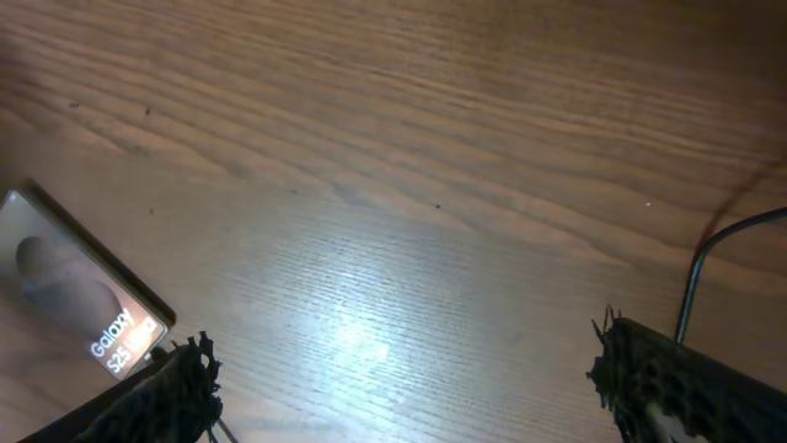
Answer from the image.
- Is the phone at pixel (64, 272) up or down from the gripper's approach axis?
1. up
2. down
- 2. down
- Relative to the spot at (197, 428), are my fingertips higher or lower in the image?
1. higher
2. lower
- 1. higher
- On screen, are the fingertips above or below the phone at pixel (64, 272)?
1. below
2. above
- 1. below
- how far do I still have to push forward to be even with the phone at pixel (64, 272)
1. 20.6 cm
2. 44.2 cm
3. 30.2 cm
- 1. 20.6 cm
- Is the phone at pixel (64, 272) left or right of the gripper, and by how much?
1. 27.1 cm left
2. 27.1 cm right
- 1. 27.1 cm left
